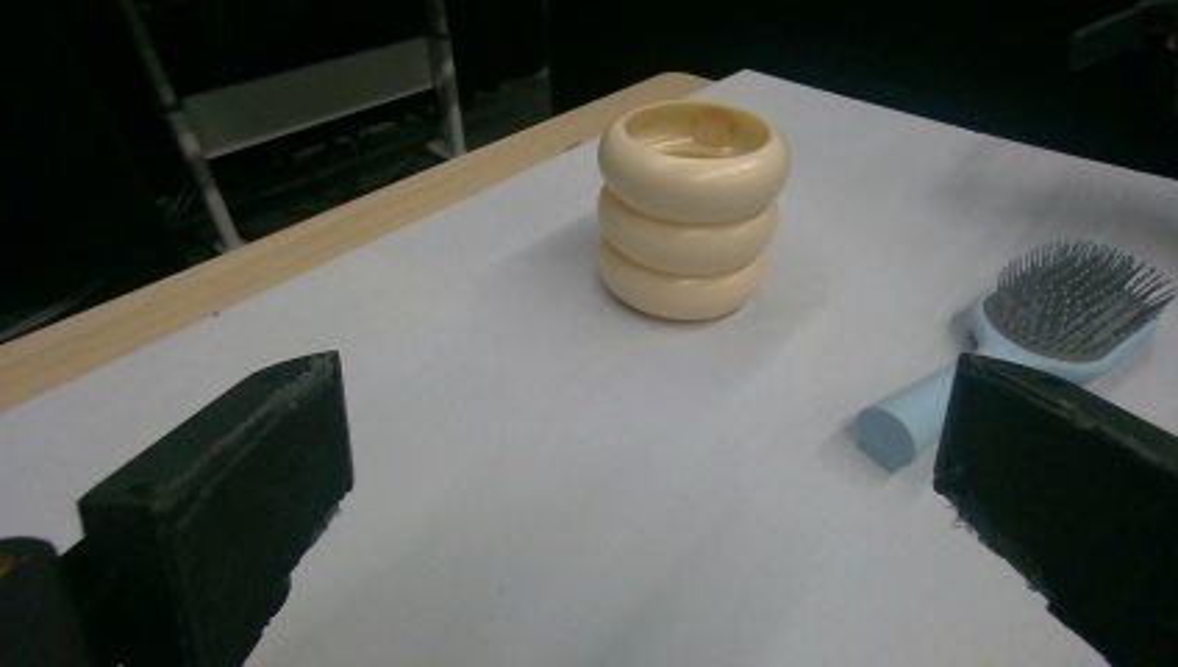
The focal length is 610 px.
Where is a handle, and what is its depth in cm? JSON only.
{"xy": [898, 423], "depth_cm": 26.5}
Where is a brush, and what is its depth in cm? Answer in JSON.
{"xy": [1065, 318], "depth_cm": 31.4}
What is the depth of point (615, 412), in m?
0.30
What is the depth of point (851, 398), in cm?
31.4
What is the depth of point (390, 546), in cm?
25.0
